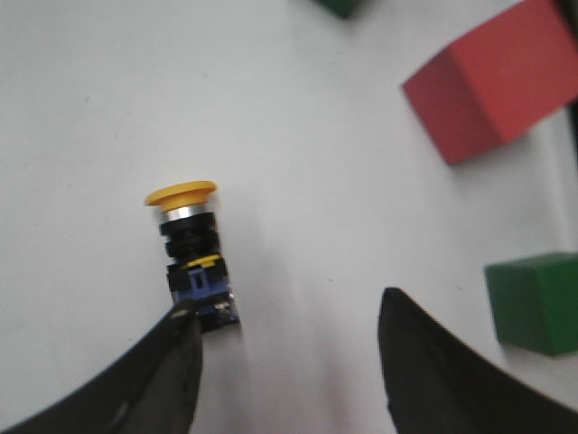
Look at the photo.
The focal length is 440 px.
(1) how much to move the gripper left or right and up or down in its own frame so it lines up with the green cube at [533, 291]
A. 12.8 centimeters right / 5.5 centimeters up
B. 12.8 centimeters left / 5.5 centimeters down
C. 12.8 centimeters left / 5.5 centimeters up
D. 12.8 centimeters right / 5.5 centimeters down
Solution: D.
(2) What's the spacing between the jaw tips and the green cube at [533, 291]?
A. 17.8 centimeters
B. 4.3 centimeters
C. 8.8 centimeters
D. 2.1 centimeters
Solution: A.
